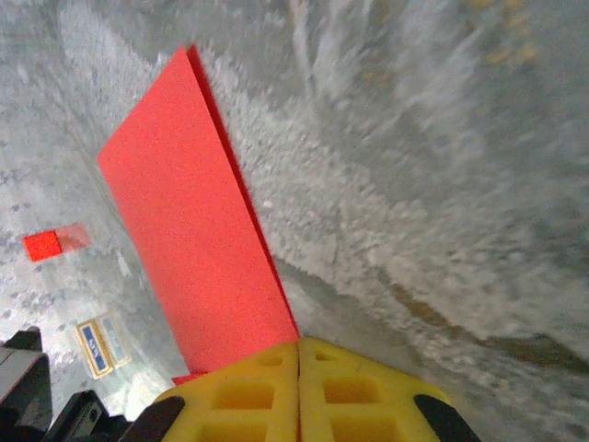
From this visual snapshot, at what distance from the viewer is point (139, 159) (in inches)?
5.54

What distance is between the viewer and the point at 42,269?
647 millimetres

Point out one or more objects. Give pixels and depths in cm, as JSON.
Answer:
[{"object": "sheet", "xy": [198, 250], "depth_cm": 12.4}, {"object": "small printed card", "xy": [95, 348], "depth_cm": 37.7}]

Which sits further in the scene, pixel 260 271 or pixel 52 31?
pixel 52 31

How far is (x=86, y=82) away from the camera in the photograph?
16.3cm

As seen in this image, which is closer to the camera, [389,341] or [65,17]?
[389,341]

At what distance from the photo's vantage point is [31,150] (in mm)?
356

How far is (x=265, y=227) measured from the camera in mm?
92

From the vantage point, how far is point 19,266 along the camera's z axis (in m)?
0.627

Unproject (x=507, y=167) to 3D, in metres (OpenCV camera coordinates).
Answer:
(0.028, -0.007, 0.046)

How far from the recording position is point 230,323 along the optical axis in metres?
0.123

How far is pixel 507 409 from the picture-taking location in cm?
5.7

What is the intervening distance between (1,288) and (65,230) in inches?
15.81

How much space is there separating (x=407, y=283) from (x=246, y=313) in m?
0.062

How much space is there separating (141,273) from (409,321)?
0.162 m

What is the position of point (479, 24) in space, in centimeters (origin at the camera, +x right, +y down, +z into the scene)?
(2.3, -2.4, 4.4)

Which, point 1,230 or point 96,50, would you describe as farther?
point 1,230

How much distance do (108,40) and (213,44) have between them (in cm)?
7.1
